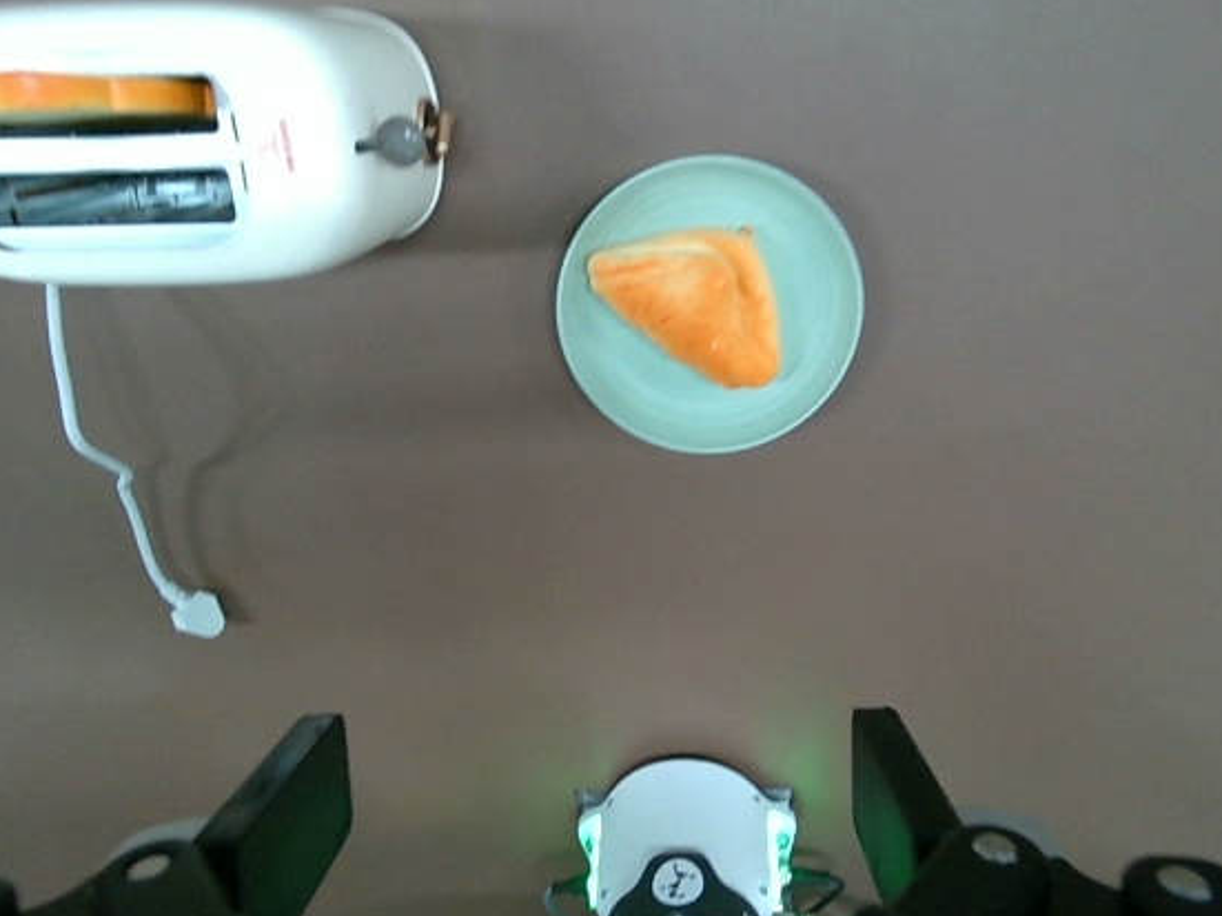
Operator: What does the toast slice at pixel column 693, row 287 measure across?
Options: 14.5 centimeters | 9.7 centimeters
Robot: 9.7 centimeters
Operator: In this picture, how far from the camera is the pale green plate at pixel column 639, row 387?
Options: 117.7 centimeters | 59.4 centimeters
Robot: 59.4 centimeters
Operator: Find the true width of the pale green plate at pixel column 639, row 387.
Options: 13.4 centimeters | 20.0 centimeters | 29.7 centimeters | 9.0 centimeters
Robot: 20.0 centimeters
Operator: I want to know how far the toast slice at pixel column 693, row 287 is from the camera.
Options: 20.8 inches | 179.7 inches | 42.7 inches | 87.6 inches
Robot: 20.8 inches
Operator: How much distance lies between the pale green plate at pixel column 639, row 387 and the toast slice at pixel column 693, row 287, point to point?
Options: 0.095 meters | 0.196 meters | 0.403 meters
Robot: 0.095 meters
